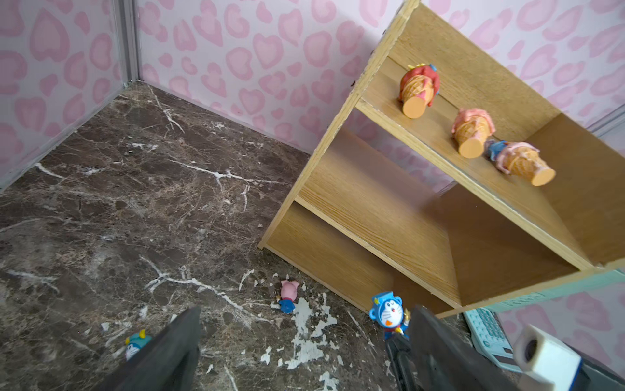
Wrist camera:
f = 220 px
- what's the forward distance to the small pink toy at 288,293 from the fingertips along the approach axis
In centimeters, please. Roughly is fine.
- 21cm.
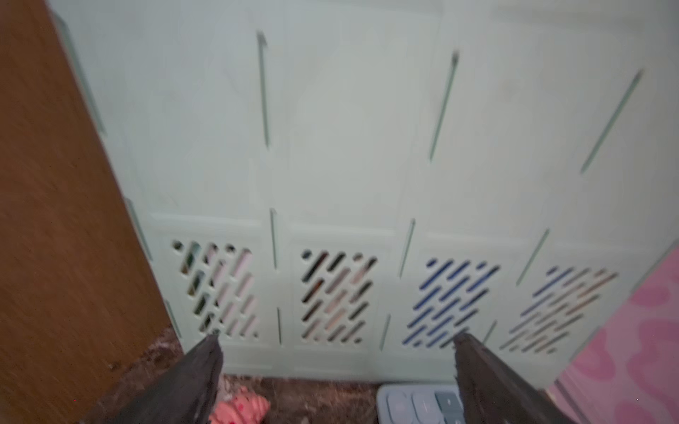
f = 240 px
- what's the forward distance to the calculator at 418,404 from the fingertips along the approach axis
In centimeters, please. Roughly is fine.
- 5cm.
